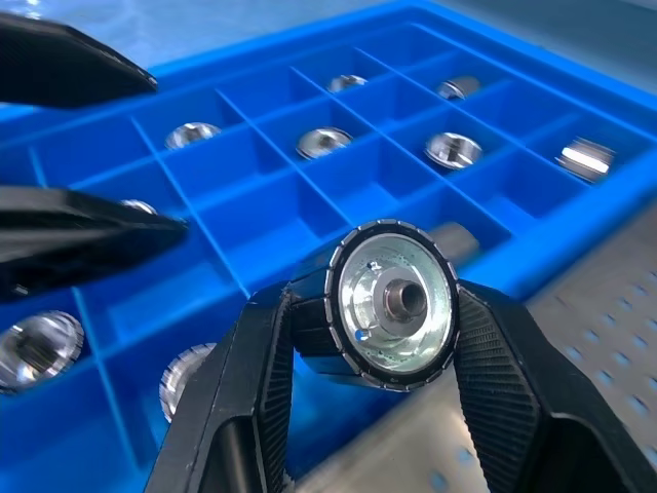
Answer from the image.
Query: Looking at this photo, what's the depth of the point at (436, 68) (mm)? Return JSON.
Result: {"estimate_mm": 286}
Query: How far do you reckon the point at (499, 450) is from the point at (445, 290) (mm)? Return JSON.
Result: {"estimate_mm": 34}
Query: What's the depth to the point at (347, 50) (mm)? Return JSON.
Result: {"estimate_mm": 302}
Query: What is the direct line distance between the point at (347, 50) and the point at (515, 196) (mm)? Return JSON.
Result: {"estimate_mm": 167}
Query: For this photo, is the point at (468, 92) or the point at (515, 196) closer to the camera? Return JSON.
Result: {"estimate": "point at (515, 196)"}
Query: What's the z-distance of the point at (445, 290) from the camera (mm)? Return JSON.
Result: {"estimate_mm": 92}
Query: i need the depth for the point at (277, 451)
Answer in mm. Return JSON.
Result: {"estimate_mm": 66}
